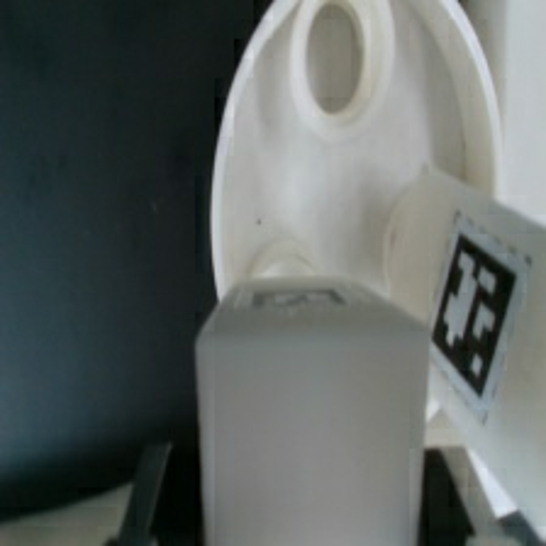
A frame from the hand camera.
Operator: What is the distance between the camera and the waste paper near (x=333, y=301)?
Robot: Waste paper not found.
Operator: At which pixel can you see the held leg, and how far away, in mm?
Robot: (x=303, y=403), 66 mm
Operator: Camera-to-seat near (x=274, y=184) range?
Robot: 155 mm.
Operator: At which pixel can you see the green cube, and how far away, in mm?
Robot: No green cube visible.
